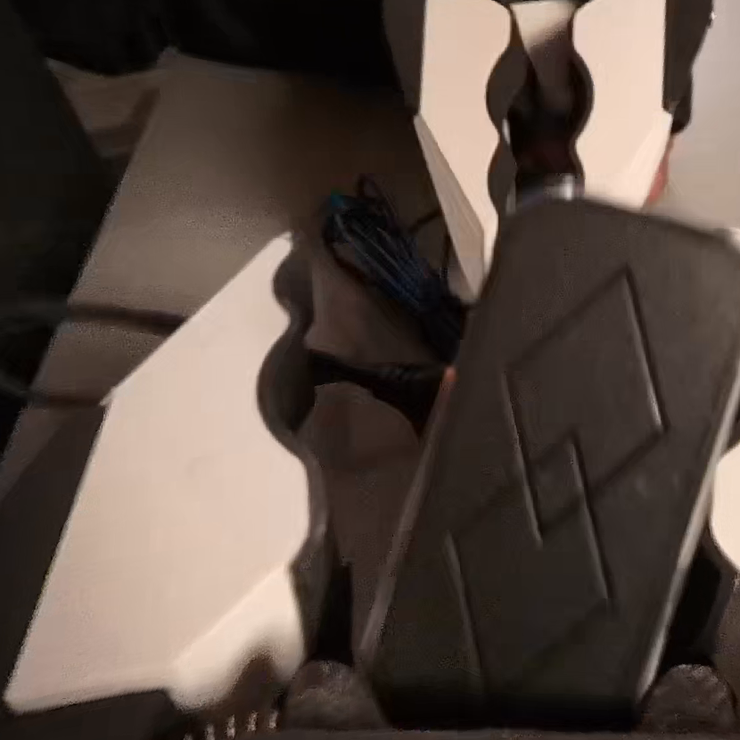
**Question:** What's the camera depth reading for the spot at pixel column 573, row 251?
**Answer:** The image puts the spot at pixel column 573, row 251 at a depth of 7.8 cm.

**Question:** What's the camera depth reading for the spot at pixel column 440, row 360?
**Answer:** The image puts the spot at pixel column 440, row 360 at a depth of 26.8 cm.

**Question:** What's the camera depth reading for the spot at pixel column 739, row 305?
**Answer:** The image puts the spot at pixel column 739, row 305 at a depth of 7.1 cm.

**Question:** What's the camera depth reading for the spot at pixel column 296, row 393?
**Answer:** The image puts the spot at pixel column 296, row 393 at a depth of 11.3 cm.

